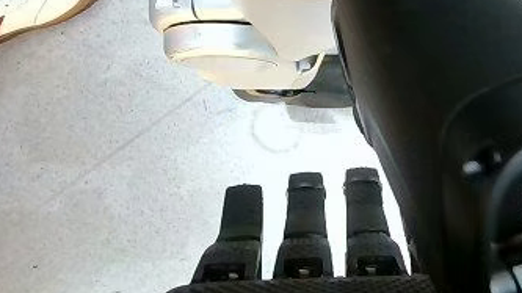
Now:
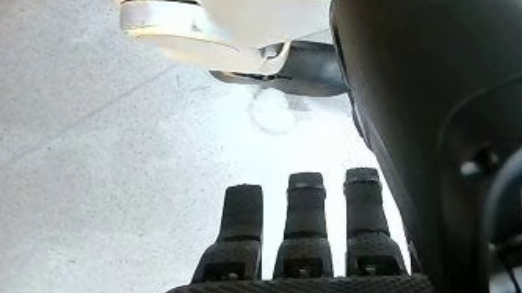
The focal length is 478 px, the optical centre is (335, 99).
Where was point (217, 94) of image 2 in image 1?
[244, 115]
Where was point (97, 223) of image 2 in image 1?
[139, 252]
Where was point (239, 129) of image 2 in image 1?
[268, 147]
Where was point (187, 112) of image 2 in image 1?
[216, 134]
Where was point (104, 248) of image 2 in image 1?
[147, 276]
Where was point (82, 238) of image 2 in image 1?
[125, 268]
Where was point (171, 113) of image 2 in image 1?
[201, 137]
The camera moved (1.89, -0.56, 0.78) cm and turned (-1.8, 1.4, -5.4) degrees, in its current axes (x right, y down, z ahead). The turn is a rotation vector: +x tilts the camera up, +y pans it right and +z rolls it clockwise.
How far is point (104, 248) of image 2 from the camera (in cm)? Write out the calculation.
Same point in image 1: (147, 276)
Lens distortion: small
Corrected for the turn = (147, 276) rotated by (1.8, -1.4, 5.4) degrees = (120, 242)
Parallax in x = 120 - 104 = 16 px
Pixels from centre = 120 - 335 = -215 px
Depth = (focal length * move right - pixels from centre * move ahead) / parallax = (478 * 1.89 - (-215) * 0.78) / 16 = (903.42 - (-167.7)) / 16 = 1071.12 / 16 = 66.9 cm
